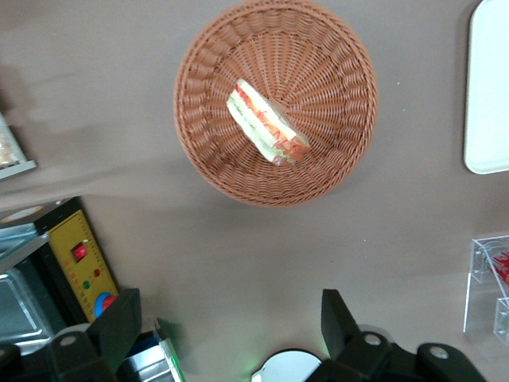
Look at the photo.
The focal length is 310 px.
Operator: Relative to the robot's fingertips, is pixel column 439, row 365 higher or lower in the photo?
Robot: lower
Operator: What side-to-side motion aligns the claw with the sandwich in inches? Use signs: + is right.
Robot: 1.1
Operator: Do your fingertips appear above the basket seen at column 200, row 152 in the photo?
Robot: no
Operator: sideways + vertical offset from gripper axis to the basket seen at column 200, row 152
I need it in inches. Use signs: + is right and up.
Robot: [-2.9, 2.6]
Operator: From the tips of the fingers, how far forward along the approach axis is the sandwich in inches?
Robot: 10.0
